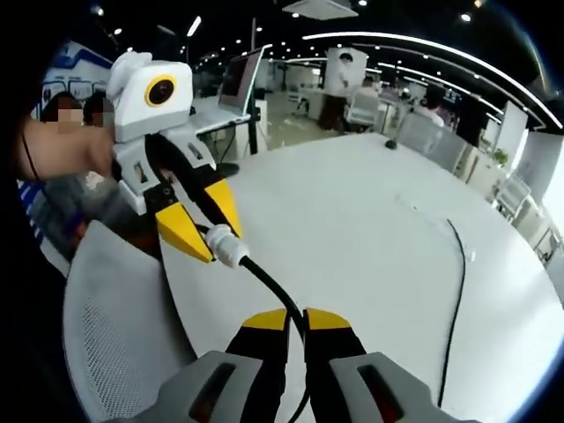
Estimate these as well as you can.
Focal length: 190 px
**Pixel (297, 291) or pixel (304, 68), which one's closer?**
pixel (297, 291)

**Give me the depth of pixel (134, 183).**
10.4 centimeters

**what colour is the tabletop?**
white

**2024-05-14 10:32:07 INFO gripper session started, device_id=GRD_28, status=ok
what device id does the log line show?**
GRD_28

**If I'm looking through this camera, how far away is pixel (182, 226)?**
11.4 centimeters

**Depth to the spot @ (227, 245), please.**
11.7 centimeters

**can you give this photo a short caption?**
two grippers at work in an office

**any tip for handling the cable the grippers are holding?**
grip it gently and avoid sharp bends

